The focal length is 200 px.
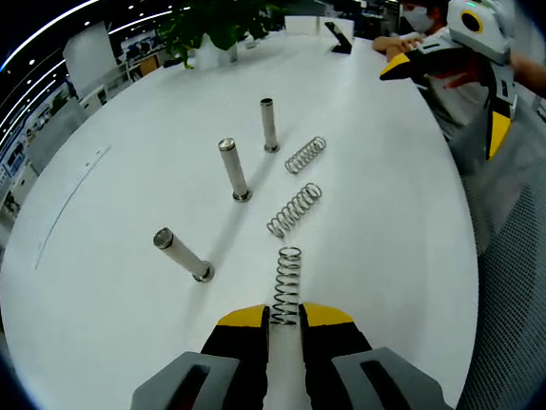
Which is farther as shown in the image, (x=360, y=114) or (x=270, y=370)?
(x=360, y=114)

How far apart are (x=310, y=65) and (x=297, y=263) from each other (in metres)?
0.51

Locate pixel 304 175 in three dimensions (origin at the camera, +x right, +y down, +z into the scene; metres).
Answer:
(0.030, -0.028, 0.190)

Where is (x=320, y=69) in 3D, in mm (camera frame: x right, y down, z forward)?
(110, -330, 403)

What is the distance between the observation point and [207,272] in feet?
0.45

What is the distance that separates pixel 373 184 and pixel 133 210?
0.830 ft

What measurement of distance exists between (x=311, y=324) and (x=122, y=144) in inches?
15.87

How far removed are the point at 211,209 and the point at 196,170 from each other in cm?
6.2

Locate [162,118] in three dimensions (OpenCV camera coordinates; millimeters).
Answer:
(-210, -165, 316)

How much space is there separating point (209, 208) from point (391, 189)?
0.17 meters

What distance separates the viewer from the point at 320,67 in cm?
42.0

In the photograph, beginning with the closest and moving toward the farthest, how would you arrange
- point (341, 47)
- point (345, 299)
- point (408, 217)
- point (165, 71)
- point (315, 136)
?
point (345, 299), point (408, 217), point (315, 136), point (341, 47), point (165, 71)

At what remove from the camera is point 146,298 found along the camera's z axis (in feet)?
0.42

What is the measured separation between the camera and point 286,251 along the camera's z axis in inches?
5.78

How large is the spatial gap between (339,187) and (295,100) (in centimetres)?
19.2

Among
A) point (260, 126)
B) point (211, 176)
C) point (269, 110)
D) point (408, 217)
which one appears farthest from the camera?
point (260, 126)

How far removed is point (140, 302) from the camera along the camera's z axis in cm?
12.7

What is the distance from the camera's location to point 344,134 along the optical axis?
0.23 metres

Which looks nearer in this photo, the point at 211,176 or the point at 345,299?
the point at 345,299

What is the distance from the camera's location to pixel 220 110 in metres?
0.29

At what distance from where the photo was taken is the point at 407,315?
4.12 inches

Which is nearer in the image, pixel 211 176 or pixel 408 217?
pixel 408 217

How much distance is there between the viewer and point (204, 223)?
0.553 ft
